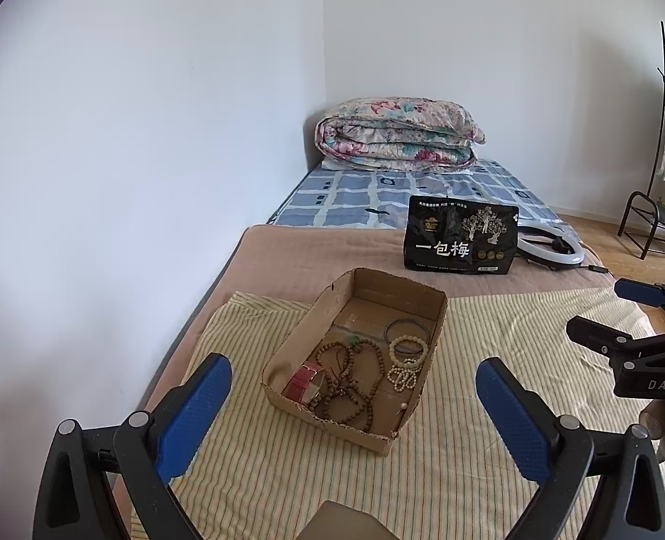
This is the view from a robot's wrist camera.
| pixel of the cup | no cup in this image |
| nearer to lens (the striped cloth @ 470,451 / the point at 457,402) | the striped cloth @ 470,451 |
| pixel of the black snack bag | 460,242 |
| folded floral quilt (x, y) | 398,134 |
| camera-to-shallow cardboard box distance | 38cm |
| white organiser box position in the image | not found |
